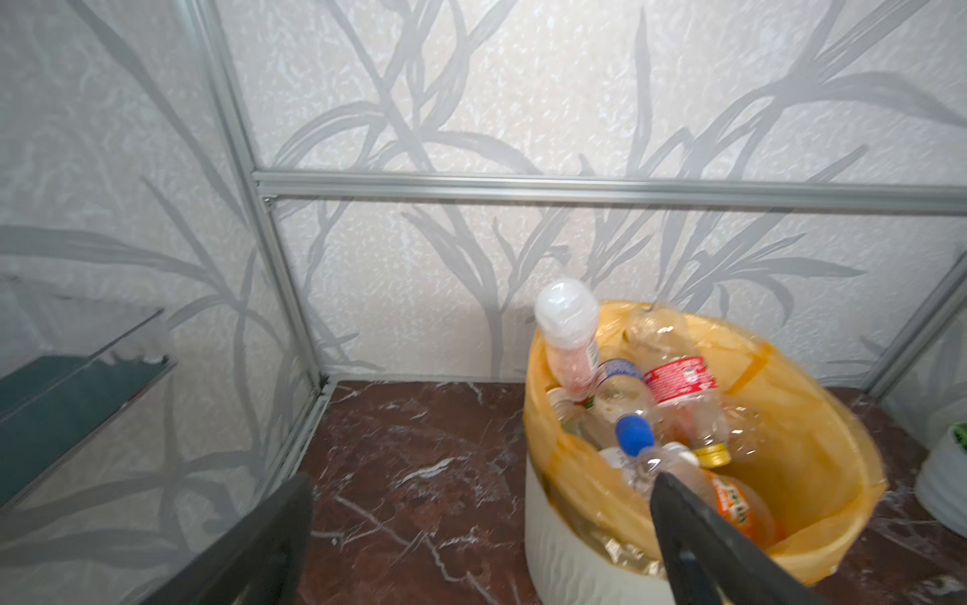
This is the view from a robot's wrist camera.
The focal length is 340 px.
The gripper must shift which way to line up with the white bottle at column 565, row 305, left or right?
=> right
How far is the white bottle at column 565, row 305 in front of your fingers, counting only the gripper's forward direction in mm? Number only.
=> 196
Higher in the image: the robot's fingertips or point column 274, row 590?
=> the robot's fingertips
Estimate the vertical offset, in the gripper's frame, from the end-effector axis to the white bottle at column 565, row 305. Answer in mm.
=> down 48
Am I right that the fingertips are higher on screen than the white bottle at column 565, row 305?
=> no
